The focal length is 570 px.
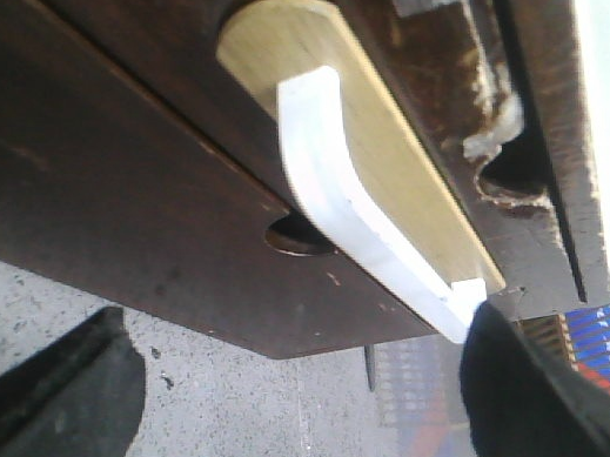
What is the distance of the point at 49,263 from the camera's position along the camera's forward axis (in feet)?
0.749

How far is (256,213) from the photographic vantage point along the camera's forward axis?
0.197m

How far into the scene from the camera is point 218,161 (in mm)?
168

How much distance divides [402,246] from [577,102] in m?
0.059

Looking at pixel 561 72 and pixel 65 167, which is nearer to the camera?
pixel 561 72

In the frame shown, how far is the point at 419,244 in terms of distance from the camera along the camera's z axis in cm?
21.5

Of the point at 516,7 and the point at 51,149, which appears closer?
the point at 516,7

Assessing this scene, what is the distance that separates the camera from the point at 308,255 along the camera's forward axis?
232 millimetres

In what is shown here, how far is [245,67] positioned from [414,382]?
0.574 meters

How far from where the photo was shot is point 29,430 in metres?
0.073

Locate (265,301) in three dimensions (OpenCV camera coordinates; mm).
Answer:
(-19, 35, 279)

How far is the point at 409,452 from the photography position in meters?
0.582

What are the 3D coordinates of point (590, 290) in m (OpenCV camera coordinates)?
(0.137, 0.030, 0.277)

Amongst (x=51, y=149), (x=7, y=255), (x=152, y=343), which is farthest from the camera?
(x=152, y=343)

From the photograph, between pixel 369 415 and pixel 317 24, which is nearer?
pixel 317 24

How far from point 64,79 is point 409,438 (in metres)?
0.545

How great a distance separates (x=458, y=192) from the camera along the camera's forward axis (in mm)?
190

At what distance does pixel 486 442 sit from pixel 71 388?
0.068m

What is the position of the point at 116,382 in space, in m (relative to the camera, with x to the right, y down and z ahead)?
(-0.031, 0.026, 0.097)

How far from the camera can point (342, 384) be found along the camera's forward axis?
0.477m

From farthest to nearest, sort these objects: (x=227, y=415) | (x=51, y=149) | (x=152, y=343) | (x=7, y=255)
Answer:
(x=227, y=415) → (x=152, y=343) → (x=7, y=255) → (x=51, y=149)

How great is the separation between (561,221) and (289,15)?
0.143 metres

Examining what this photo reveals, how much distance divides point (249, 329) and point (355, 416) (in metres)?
0.206
